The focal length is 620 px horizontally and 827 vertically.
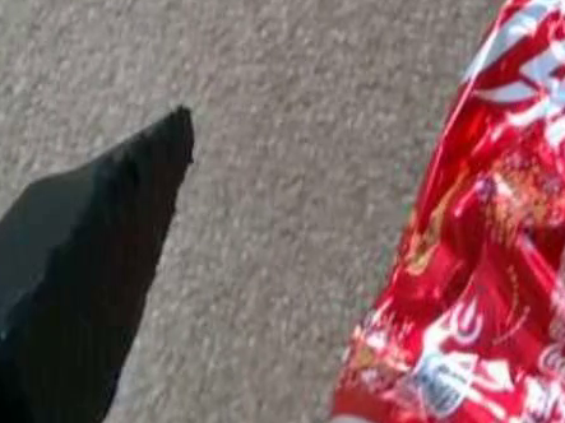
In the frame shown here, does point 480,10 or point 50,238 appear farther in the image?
point 480,10

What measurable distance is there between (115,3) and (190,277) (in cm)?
8.2

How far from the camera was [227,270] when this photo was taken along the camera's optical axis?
0.200 m

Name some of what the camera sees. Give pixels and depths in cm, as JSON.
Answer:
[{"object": "can", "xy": [550, 223], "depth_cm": 13.9}]

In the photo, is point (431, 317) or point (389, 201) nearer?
point (431, 317)

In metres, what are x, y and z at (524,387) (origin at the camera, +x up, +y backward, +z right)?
(-0.030, -0.134, 0.053)

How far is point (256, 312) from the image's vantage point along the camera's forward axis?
0.641 ft

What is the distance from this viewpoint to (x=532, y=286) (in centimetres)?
13.8

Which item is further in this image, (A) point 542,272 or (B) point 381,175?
(B) point 381,175

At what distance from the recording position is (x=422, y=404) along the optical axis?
0.140m

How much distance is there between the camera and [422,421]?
0.456 feet

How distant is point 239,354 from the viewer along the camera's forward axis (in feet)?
0.636

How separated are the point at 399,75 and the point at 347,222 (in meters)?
0.040

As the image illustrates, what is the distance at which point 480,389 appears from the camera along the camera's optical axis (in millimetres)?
137

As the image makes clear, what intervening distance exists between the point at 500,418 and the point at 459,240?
3.3 cm

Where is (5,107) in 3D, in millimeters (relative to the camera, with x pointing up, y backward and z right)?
(28, -233, -93)

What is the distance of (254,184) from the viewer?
0.204 metres

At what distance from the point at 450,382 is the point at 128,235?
0.075m
